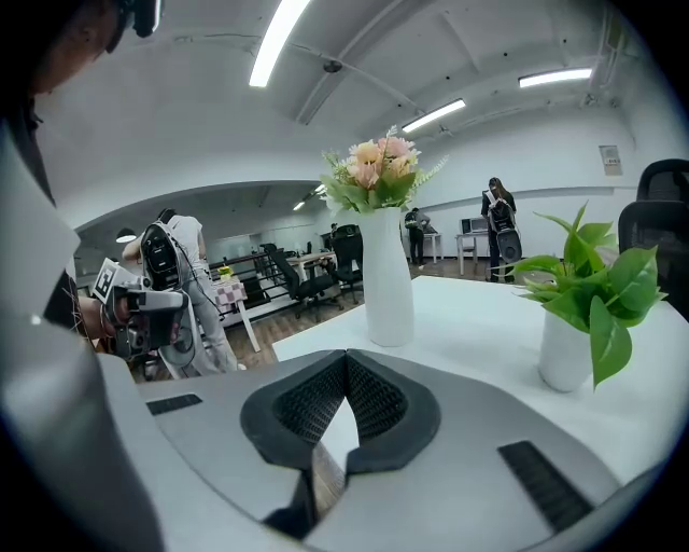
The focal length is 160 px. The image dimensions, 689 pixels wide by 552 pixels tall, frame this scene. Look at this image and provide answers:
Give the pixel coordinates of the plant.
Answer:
[591,281]

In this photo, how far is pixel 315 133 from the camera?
2.76 metres

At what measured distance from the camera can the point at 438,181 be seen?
3491 millimetres

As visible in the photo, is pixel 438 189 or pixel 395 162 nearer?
pixel 395 162

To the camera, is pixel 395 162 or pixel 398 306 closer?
pixel 395 162

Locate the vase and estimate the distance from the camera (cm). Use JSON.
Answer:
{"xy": [388, 281], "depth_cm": 27.2}

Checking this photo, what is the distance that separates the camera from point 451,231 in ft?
12.15

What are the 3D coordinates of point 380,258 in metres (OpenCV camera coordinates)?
(0.056, -0.021, 0.267)

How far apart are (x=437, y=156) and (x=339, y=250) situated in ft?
12.03

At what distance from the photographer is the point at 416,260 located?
4094mm

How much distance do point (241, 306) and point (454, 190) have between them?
4665mm

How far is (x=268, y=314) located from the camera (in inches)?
90.56

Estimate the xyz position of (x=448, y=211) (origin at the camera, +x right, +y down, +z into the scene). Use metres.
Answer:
(2.579, -1.502, 3.610)

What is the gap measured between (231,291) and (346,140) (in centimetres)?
384.6

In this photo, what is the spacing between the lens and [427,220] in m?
3.85

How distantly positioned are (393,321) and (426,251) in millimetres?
4772

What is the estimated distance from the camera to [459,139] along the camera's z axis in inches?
105.52

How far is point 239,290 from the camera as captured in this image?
1.31 meters

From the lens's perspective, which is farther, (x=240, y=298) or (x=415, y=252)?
(x=415, y=252)
